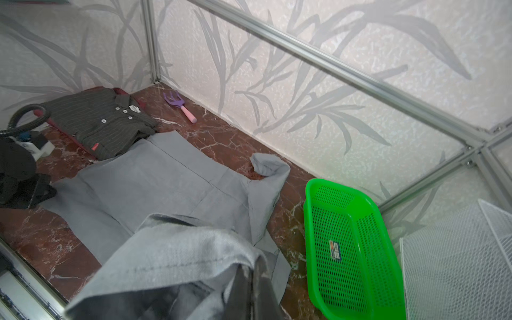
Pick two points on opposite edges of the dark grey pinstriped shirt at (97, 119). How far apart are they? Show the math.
Actual size: about 21.9 cm
Edge pixels: (77, 140), (121, 95)
Size in pixels = sqrt((121 - 77)^2 + (140 - 95)^2) = 63 px
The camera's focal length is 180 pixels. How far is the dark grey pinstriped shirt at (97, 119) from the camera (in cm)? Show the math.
Distance = focal length * actual size / size in pixels = 180 * 21.9 / 63 = 62.6 cm
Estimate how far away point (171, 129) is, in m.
0.731
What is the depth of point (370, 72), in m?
0.527
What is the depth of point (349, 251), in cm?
59.6
